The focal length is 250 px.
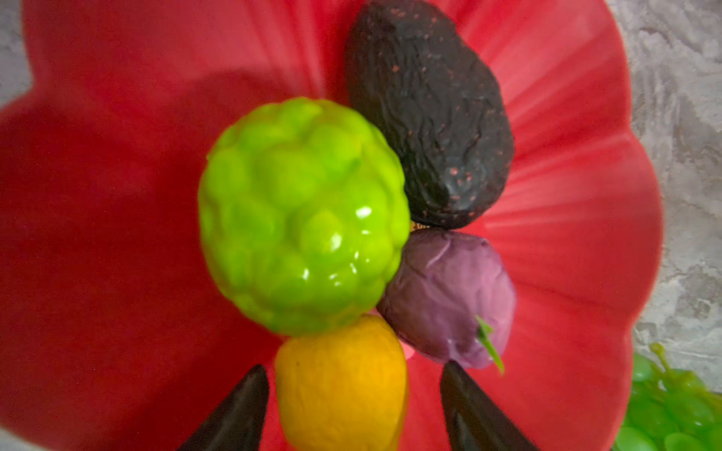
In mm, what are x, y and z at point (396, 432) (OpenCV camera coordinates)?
(15, 64, 86)

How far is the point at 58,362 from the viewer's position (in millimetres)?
69

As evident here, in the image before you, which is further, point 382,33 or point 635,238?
point 635,238

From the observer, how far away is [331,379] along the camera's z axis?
82 millimetres

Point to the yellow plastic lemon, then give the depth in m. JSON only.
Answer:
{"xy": [339, 390], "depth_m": 0.081}

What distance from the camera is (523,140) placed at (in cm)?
13.7

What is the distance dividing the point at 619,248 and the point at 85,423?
21.9 cm

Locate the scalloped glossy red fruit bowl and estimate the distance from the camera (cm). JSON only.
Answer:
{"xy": [566, 176], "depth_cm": 13.2}

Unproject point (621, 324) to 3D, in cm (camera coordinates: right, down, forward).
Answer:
(12.7, 4.1, 12.0)

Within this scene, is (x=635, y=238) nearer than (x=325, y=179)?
No

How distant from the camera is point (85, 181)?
0.240ft

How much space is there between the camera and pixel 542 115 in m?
0.130

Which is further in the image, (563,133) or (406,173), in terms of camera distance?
(563,133)

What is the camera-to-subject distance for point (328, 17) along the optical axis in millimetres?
104

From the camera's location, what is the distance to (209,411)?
9.4cm

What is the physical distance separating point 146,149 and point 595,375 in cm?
21.1

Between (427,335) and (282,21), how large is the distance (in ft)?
0.412

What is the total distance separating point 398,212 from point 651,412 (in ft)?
0.772

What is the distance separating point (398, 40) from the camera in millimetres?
86
